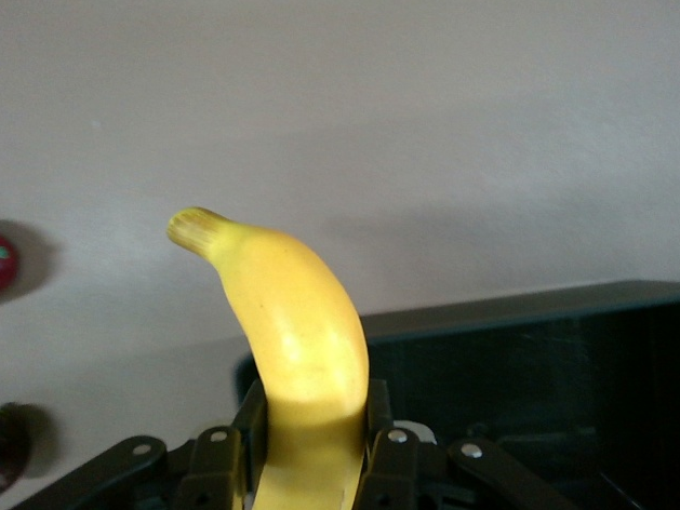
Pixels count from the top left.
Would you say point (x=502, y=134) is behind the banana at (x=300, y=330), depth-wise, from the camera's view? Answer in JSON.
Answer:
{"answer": true}
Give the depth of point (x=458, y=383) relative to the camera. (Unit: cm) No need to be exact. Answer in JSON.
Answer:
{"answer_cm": 34}
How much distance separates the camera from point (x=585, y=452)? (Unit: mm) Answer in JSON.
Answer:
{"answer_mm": 340}
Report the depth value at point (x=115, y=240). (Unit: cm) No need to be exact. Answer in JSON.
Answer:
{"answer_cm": 33}
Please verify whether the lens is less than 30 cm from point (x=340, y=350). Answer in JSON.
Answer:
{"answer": true}
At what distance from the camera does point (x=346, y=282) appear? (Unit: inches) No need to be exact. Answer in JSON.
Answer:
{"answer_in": 13}
